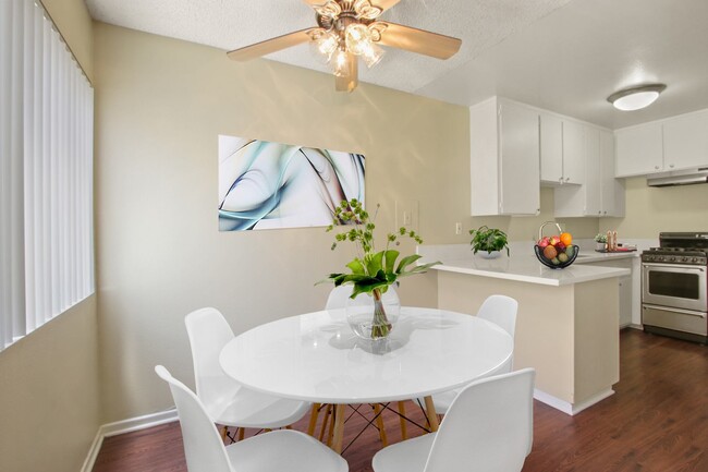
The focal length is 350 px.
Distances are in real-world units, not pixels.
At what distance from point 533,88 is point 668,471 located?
8.84ft

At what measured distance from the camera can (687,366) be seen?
2861 mm

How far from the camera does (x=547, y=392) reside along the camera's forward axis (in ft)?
7.63

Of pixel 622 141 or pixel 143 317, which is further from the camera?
pixel 622 141

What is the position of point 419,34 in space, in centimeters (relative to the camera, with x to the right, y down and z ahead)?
(28, -87, 151)

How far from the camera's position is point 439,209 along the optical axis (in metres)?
3.24

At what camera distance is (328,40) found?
4.97 feet

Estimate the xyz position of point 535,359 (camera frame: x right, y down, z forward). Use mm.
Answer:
(1240, 842, 2408)

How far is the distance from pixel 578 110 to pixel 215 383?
156 inches

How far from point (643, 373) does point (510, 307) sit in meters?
1.96

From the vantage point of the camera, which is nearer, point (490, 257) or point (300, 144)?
point (300, 144)

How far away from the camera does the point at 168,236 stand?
213cm

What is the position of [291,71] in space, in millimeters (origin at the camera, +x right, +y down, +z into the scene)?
(-449, -1180, 2527)

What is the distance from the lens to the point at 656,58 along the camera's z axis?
7.95 feet

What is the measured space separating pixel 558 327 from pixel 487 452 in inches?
66.6

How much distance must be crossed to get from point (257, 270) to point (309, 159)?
2.88 ft

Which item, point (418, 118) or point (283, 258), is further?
point (418, 118)

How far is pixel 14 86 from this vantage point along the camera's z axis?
3.60 ft

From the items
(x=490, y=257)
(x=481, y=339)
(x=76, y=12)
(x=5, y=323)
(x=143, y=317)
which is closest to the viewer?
(x=5, y=323)

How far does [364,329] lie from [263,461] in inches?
21.3

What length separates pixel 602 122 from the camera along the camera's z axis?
392cm

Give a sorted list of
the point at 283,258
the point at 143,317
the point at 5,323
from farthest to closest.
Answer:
the point at 283,258
the point at 143,317
the point at 5,323

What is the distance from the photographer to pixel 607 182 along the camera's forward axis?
4164 mm
